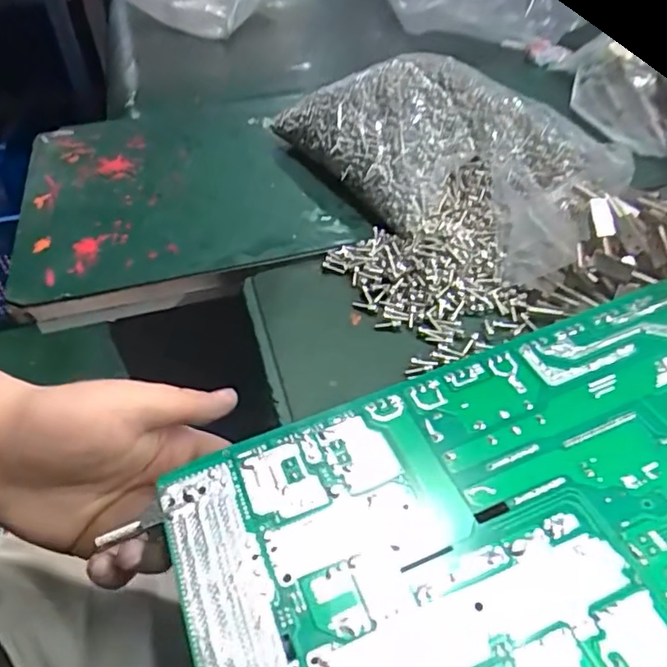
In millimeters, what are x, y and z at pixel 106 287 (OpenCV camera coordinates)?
(-169, -35, 446)

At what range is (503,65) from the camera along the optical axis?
64.4cm

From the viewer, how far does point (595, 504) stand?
258 millimetres

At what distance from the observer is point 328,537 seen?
10.35 inches

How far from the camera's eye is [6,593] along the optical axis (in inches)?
14.71

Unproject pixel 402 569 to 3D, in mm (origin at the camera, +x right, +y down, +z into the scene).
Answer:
(29, 98, 249)

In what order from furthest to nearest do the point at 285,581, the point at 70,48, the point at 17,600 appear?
1. the point at 70,48
2. the point at 17,600
3. the point at 285,581

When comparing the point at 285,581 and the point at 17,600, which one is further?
the point at 17,600

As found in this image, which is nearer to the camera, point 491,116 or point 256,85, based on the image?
point 491,116

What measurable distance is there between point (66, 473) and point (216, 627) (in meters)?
0.107

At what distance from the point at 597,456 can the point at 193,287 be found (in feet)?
1.028

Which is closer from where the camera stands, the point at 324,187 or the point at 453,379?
the point at 453,379

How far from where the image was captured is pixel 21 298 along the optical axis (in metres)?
0.442

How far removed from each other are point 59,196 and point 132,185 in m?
0.065

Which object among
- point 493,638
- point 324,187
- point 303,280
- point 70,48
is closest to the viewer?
point 493,638

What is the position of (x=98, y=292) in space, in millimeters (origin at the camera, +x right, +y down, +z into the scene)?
(-174, -31, 444)

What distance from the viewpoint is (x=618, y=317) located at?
32.7 cm

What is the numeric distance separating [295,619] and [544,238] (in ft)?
0.971

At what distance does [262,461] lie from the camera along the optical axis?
0.293m

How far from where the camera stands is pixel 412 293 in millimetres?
414

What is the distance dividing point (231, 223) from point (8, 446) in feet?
0.915

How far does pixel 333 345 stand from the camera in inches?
15.59

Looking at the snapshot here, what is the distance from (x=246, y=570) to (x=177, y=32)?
81.1 centimetres
